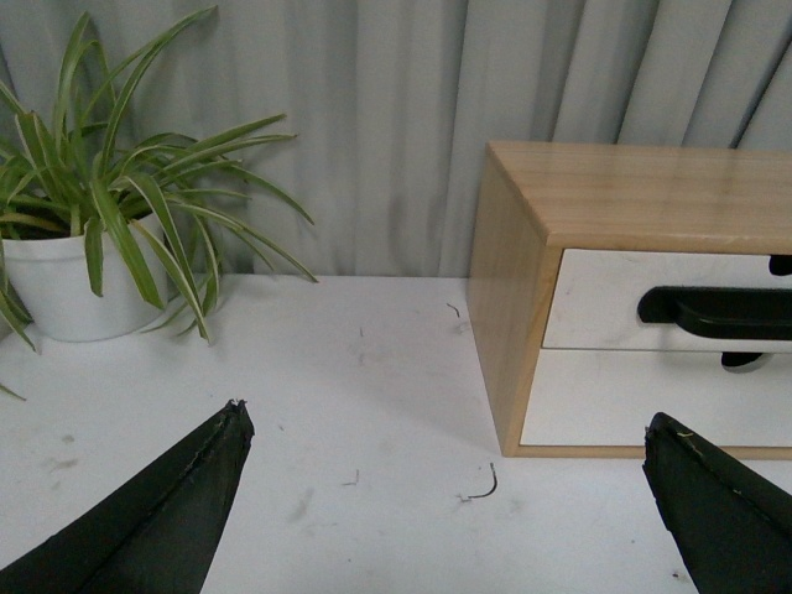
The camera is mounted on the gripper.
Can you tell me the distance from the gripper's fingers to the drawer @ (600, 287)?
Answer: 27.2 centimeters
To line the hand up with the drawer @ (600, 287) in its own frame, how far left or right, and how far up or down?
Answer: right by 13.2 centimeters; down by 9.0 centimeters
